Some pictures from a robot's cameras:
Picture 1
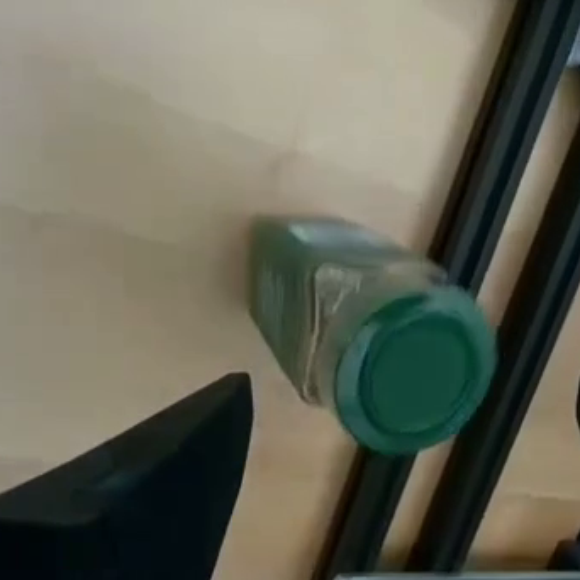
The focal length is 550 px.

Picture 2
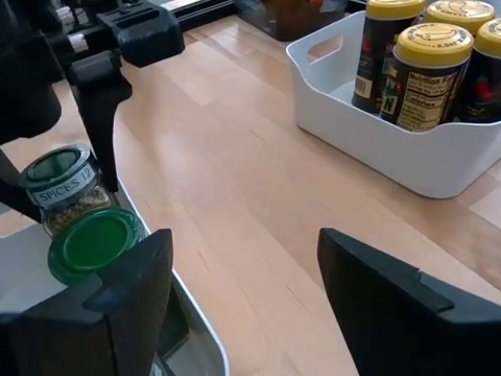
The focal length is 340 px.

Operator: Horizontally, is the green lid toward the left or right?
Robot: Left.
